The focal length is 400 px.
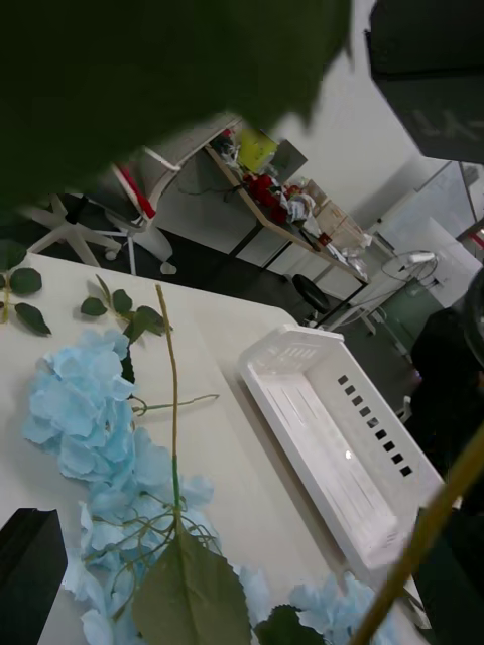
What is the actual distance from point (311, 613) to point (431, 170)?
4146 millimetres

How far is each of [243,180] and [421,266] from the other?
2.073 meters

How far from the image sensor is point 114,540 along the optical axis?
302 mm

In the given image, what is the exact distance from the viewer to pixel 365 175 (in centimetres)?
328.0

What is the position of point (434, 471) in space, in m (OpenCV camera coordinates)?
(0.343, 0.263, 0.693)

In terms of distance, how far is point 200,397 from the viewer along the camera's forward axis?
53.1 centimetres

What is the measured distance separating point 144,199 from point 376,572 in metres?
1.328

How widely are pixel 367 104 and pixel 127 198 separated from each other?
2045 mm

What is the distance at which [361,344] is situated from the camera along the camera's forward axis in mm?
4470

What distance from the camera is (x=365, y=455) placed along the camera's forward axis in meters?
0.756

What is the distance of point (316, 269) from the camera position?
164.02 inches

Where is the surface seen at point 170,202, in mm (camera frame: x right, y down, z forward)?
(-446, -784, 2560)

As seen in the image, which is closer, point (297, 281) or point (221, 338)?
point (221, 338)

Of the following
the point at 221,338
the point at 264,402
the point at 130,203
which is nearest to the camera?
the point at 264,402

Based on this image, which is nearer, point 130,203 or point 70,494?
point 70,494

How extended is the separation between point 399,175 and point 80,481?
381.5 centimetres

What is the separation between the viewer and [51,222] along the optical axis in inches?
67.43

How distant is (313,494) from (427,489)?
0.277m

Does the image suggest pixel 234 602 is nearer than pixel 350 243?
Yes

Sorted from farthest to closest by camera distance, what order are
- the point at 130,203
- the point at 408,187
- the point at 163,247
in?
the point at 408,187
the point at 163,247
the point at 130,203

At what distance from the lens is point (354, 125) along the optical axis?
276.5 cm

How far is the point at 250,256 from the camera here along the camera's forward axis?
3559mm

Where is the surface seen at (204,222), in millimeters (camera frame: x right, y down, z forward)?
(-256, -723, 2842)
